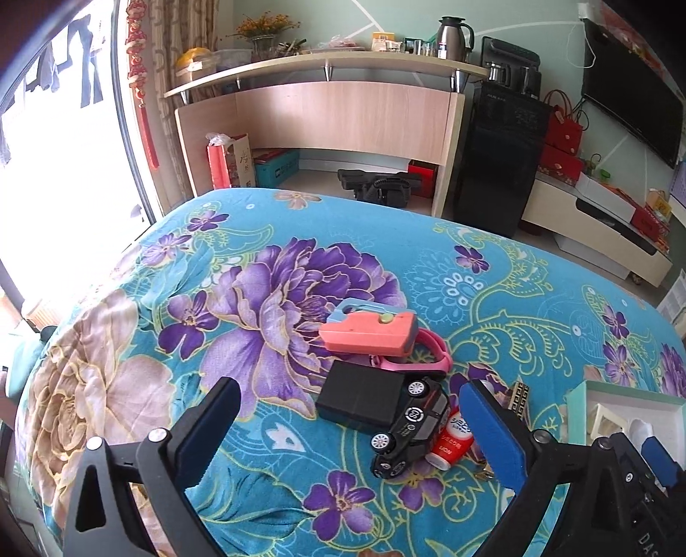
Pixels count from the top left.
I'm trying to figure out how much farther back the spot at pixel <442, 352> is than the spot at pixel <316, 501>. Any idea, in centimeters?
5.9

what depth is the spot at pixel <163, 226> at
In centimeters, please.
33.8

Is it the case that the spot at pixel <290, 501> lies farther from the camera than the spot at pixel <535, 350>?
no

